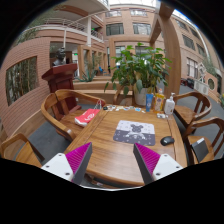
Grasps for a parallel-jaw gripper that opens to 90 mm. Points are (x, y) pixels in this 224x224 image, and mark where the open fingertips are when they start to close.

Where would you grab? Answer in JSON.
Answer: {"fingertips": [[160, 138], [168, 146]]}

